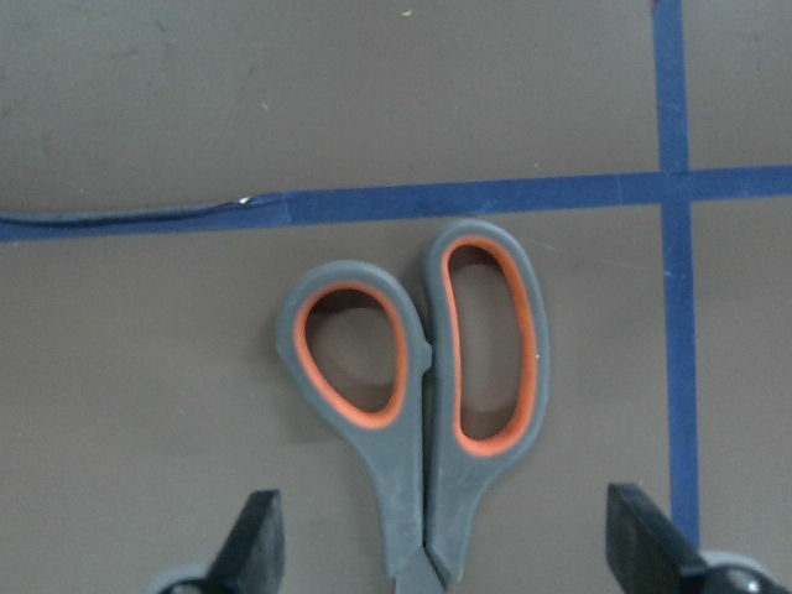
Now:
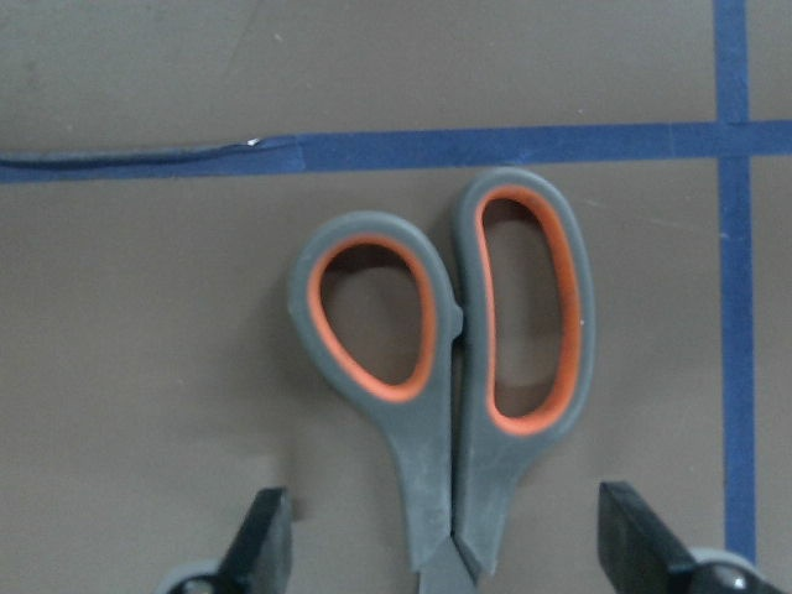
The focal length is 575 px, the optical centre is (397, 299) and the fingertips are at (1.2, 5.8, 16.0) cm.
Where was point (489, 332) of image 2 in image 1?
[455, 365]
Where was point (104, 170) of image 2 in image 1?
[113, 227]
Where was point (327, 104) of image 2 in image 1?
[308, 164]
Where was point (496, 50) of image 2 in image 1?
[458, 113]
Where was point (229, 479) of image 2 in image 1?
[225, 498]
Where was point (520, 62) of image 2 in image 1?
[479, 124]
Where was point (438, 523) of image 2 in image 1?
[412, 535]
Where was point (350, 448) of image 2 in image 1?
[333, 469]
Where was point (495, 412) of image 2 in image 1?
[462, 436]
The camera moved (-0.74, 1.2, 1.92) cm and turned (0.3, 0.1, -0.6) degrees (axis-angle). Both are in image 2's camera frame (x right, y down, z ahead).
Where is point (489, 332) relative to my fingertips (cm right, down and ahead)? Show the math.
Match in image 1: (455, 365)
Lens distortion: small
Corrected for the turn = (455, 365) rotated by (-0.3, -0.1, 0.6) degrees = (453, 369)
Shift in y = 369 - 332 = 37 px
Pixels from centre = 369 - 299 = 70 px
Depth = (focal length * move down - pixels from centre * move ahead) / shift = (575 * 1.2 - 70 * 1.92) / 37 = (690 - 134.4) / 37 = 555.6 / 37 = 15.0 cm
Right of the camera = (x - centre x) * depth / focal length = (489 - 397) * 15.0 / 575 = 2.4 cm
Down from the camera = (y - centre y) * depth / focal length = (332 - 299) * 15.0 / 575 = 0.9 cm
Offset = (right, down, depth) - fingertips = (2.4, 0.9, 15.0) - (1.2, 5.8, 16.0) = (1.2, -4.9, -1.0) cm
Between the fingers? no
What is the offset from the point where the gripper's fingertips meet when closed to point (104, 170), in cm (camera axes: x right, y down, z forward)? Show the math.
Match in image 1: (113, 227)
Lens distortion: small
Corrected for the turn = (113, 227) rotated by (-0.3, -0.1, 0.6) degrees = (113, 227)
Shift in y = 227 - 170 = 57 px
Pixels from centre = 227 - 299 = -72 px
Depth = (focal length * move down - pixels from centre * move ahead) / shift = (575 * 1.2 - (-72) * 1.92) / 57 = (690 - (-138.24)) / 57 = 828.24 / 57 = 14.5 cm
Right of the camera = (x - centre x) * depth / focal length = (104 - 397) * 14.5 / 575 = -7.4 cm
Down from the camera = (y - centre y) * depth / focal length = (170 - 299) * 14.5 / 575 = -3.3 cm
Offset = (right, down, depth) - fingertips = (-7.4, -3.3, 14.5) - (1.2, 5.8, 16.0) = (-8.6, -9.1, -1.5) cm
Between the fingers? no
